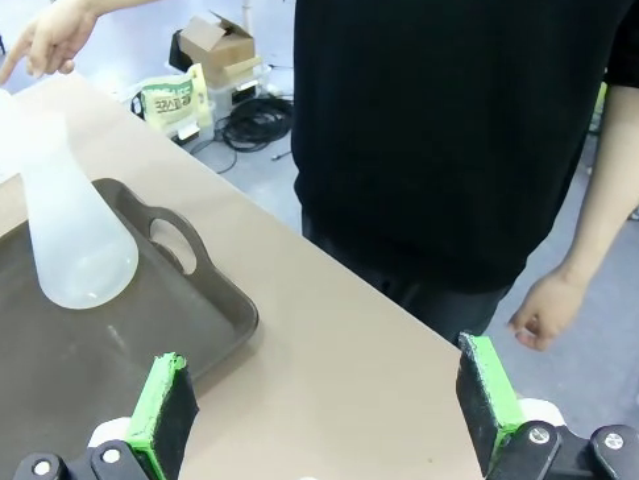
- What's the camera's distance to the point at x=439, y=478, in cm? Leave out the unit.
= 31.6
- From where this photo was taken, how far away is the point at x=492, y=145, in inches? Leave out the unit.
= 15.8
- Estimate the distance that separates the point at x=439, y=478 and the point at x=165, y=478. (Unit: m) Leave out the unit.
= 0.273
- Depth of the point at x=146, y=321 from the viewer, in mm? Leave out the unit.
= 405
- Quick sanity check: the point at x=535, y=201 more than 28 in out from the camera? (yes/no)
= no
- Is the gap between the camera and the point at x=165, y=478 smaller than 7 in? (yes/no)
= yes
